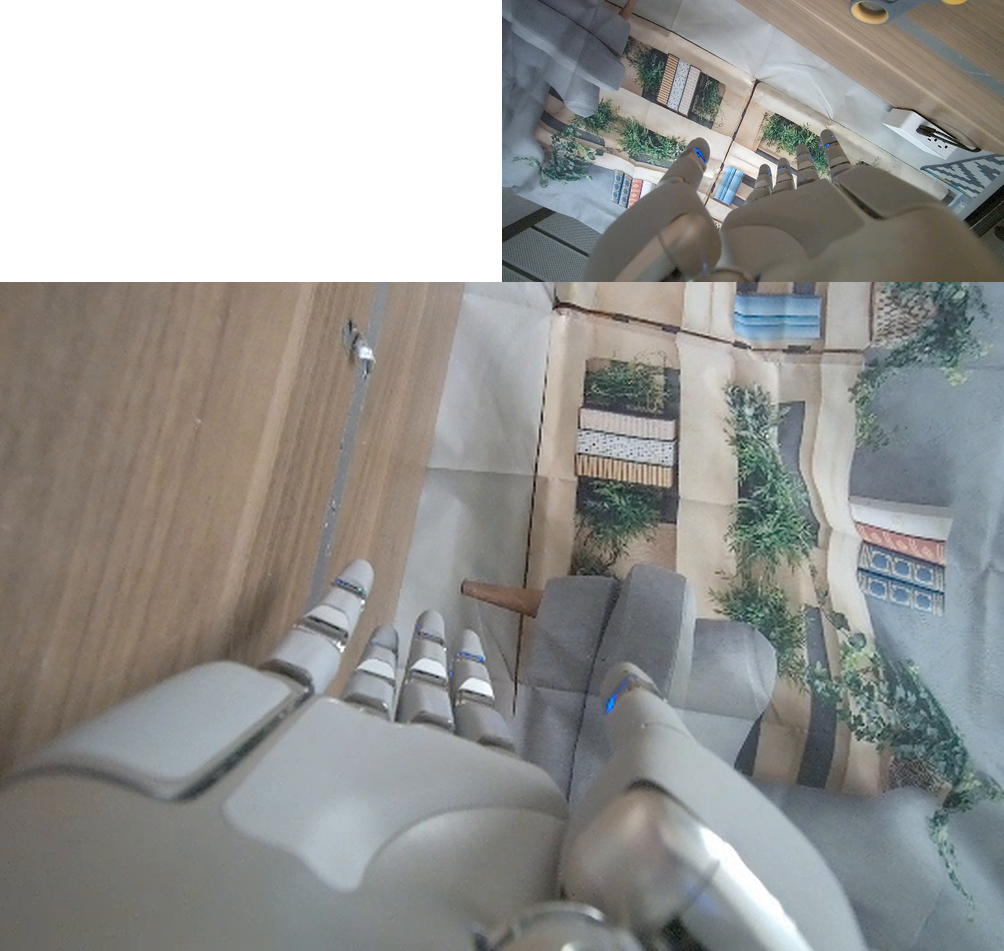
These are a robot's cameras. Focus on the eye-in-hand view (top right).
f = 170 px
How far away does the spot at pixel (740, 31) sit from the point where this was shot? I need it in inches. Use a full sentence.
From the viewpoint of this photo, the spot at pixel (740, 31) is 17.5 inches away.
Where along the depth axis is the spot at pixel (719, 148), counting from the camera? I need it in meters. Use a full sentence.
The z-distance from the camera to the spot at pixel (719, 148) is 0.545 meters.
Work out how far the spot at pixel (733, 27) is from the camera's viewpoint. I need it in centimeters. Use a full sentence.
The spot at pixel (733, 27) has a depth from the camera of 44.2 centimeters.
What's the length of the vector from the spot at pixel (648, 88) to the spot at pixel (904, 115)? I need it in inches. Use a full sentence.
The direct distance between the spot at pixel (648, 88) and the spot at pixel (904, 115) works out to 26.4 inches.
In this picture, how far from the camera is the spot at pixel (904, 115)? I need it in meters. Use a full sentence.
The distance from the camera to the spot at pixel (904, 115) is 0.434 meters.
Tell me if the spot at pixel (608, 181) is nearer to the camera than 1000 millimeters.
yes
